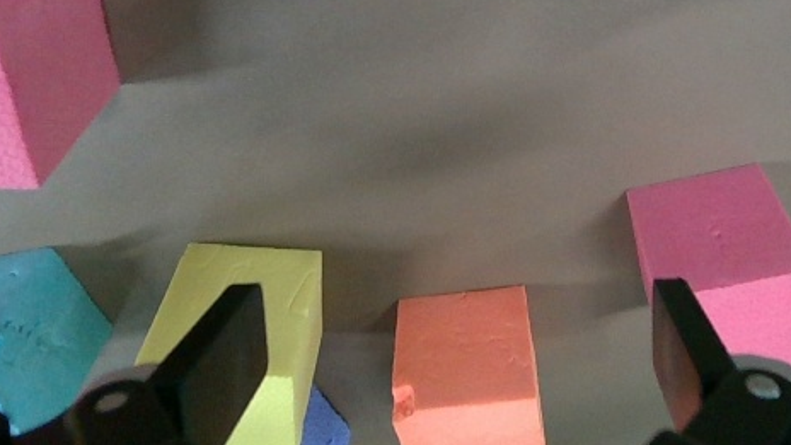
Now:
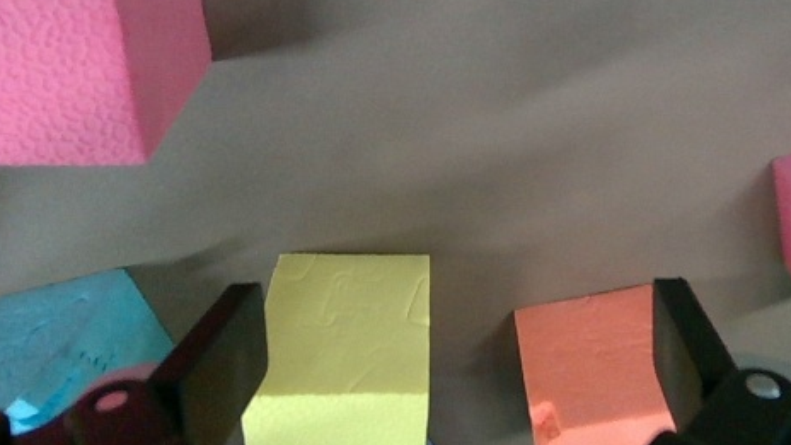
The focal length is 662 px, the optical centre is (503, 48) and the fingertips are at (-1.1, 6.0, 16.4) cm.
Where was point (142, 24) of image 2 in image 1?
[34, 76]
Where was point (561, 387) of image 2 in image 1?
[423, 373]
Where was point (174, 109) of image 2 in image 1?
[73, 136]
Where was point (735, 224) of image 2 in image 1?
[595, 241]
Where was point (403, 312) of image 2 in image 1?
[286, 303]
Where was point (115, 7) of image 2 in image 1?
[2, 70]
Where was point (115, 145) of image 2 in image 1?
[11, 174]
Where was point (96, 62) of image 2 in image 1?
out of view
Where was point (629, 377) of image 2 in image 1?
[482, 368]
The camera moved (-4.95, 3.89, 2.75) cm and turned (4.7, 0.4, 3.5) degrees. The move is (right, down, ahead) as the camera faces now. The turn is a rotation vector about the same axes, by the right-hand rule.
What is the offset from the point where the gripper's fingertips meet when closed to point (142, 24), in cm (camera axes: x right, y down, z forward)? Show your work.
Same point in image 1: (34, 76)
Lens distortion: small
With the camera's turn undone = (34, 76) rotated by (-4.7, -0.4, -3.5) degrees = (27, 160)
Disparity in y = 160 - 24 = 136 px
Pixels from centre = 160 - 48 = 112 px
Depth = (focal length * move down - pixels from centre * move ahead) / disparity = (662 * 3.89 - 112 * 2.75) / 136 = (2575.18 - 308) / 136 = 2267.18 / 136 = 16.7 cm
Right of the camera = (x - centre x) * depth / focal length = (142 - 503) * 16.7 / 662 = -9.1 cm
Down from the camera = (y - centre y) * depth / focal length = (24 - 48) * 16.7 / 662 = -0.6 cm
Offset = (right, down, depth) - fingertips = (-9.1, -0.6, 16.7) - (-1.1, 6.0, 16.4) = (-8.0, -6.6, 0.3) cm
Between the fingers? no
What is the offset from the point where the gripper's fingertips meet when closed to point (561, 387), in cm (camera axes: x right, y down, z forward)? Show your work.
Same point in image 1: (423, 373)
Lens distortion: small
With the camera's turn undone = (423, 373) rotated by (-4.7, -0.4, -3.5) degrees = (437, 448)
Disparity in x = 437 - 561 = -124 px
Pixels from centre = 437 - 503 = -66 px
Depth = (focal length * move right - pixels from centre * move ahead) / disparity = (662 * (-4.95) - (-66) * 2.75) / (-124) = (-3276.9 - (-181.5)) / (-124) = -3095.4 / (-124) = 25.0 cm
Right of the camera = (x - centre x) * depth / focal length = (561 - 503) * 25.0 / 662 = 2.2 cm
Down from the camera = (y - centre y) * depth / focal length = (387 - 48) * 25.0 / 662 = 12.8 cm
Offset = (right, down, depth) - fingertips = (2.2, 12.8, 25.0) - (-1.1, 6.0, 16.4) = (3.3, 6.8, 8.6) cm
Between the fingers? no
